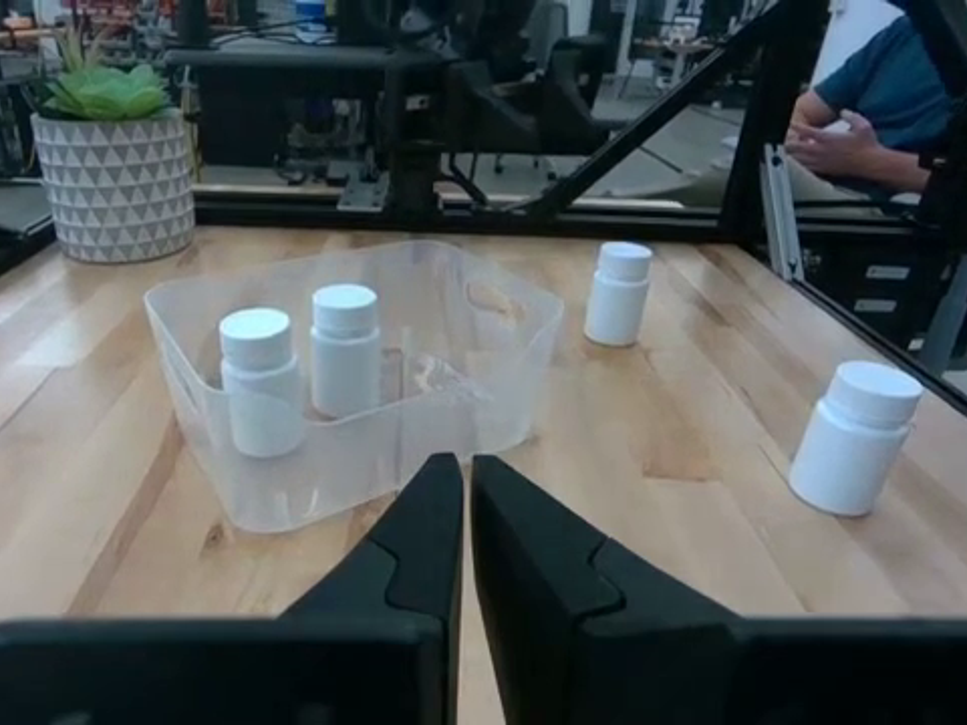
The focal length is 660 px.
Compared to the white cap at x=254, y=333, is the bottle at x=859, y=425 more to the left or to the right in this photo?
Right

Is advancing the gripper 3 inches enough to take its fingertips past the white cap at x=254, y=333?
No

